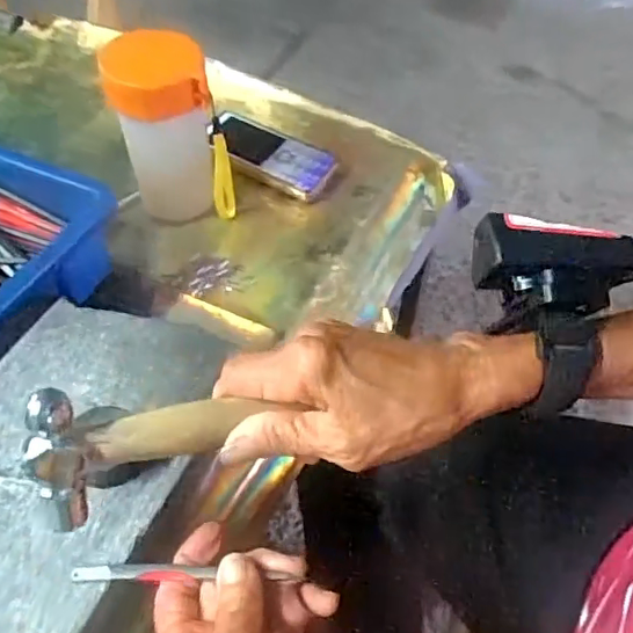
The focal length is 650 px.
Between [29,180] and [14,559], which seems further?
[29,180]

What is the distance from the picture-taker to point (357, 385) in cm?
26.1

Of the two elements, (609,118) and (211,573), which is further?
(609,118)

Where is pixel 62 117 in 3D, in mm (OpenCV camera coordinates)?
(-233, -182, 611)

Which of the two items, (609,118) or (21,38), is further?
(609,118)

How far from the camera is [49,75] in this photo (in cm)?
65.3

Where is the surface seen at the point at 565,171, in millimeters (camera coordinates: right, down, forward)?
(574, -335, 1497)

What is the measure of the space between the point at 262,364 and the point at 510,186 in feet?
4.255

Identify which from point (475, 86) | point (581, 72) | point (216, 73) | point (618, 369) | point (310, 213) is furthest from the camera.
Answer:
point (581, 72)

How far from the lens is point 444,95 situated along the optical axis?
1.534m

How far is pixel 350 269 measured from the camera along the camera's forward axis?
519 mm

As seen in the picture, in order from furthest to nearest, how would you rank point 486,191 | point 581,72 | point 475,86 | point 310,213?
point 581,72 > point 475,86 > point 486,191 > point 310,213

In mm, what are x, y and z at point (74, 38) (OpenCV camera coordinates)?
(-247, -284, 686)

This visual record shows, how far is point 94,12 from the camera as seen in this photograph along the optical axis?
1.110 meters

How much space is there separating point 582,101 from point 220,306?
1.564m

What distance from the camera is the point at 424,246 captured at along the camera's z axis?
0.576 m

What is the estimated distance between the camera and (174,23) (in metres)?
1.412

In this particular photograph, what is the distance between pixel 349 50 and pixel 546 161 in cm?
52.3

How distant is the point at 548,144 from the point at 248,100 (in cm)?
111.0

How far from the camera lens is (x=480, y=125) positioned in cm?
149.0

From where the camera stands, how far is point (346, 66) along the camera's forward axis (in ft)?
4.892

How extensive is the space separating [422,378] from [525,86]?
1.638 meters

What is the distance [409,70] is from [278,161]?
3.731 ft
